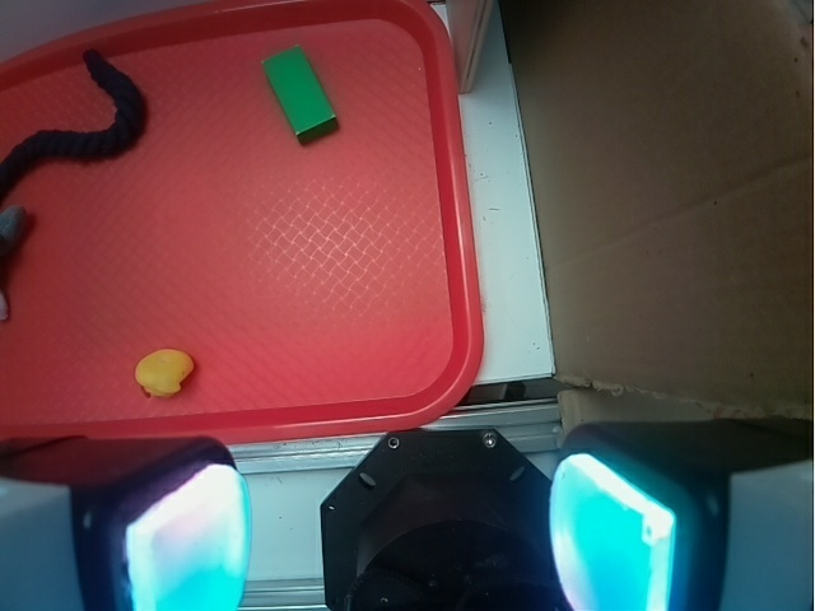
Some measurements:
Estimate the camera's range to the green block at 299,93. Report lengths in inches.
11.2 in
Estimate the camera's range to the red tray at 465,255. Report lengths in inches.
10.6 in
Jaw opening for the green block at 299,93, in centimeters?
3.2 cm
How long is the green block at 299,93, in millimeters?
68 mm
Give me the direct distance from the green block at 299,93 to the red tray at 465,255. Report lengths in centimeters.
15.9 cm
